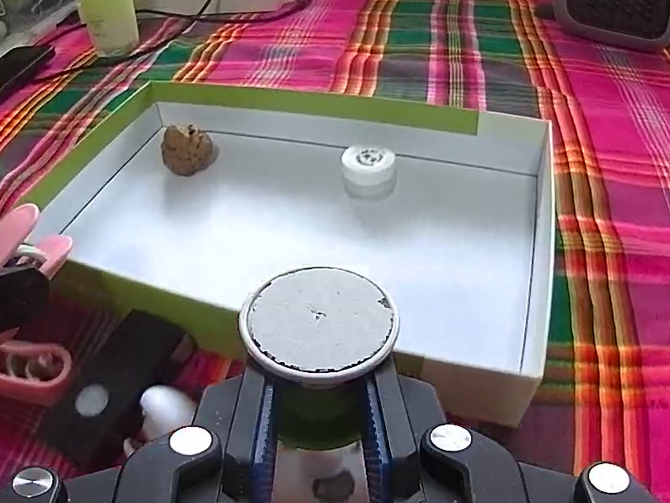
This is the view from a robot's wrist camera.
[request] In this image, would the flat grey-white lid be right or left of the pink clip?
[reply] Right.
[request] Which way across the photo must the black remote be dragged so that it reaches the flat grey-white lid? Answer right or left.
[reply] Right.
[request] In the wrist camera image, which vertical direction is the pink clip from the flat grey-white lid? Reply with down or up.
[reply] Up.
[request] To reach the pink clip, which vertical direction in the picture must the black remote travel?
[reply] Up.
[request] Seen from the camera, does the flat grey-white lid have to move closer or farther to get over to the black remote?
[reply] Farther.
